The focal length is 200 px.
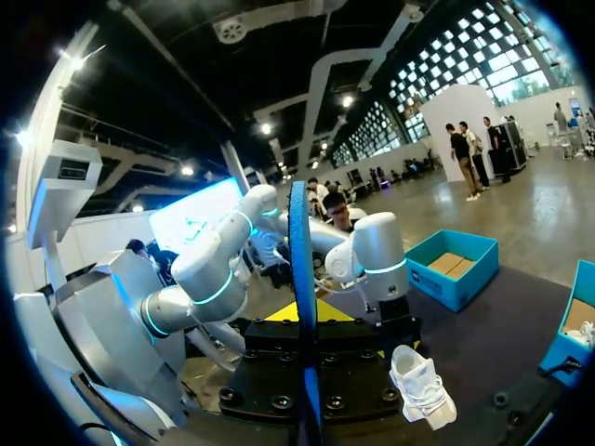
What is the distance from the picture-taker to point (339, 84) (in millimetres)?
4792

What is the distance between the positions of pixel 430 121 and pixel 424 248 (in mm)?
6072

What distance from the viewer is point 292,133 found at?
251.28 inches

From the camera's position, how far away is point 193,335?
1.264m

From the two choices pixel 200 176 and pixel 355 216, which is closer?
pixel 355 216

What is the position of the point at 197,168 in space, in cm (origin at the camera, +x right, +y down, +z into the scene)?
(-359.7, -190.3, 527.2)

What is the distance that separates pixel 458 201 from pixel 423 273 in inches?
157.15

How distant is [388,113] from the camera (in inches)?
237.88

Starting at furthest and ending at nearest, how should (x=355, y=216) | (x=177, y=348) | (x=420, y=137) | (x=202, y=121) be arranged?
1. (x=420, y=137)
2. (x=202, y=121)
3. (x=355, y=216)
4. (x=177, y=348)

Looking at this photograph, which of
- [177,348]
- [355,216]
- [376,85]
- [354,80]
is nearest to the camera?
[177,348]

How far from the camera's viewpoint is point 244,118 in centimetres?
477.4

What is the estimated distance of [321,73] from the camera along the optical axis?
414.3 cm

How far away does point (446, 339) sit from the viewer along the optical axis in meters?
0.427

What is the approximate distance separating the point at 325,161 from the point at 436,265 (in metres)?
6.535

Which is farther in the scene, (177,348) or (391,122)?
(391,122)

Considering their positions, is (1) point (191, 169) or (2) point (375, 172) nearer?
(1) point (191, 169)

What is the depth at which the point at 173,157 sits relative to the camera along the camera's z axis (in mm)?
4502

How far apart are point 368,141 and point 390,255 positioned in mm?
7416

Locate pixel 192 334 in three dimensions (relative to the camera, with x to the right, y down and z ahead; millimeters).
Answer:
(-1001, 898, 1264)

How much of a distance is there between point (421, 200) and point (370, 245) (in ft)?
17.272

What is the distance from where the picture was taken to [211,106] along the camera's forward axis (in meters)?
3.717

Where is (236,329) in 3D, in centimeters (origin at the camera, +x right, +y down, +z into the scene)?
(-101.7, 138.6, 229.3)

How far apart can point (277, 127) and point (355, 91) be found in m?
2.944
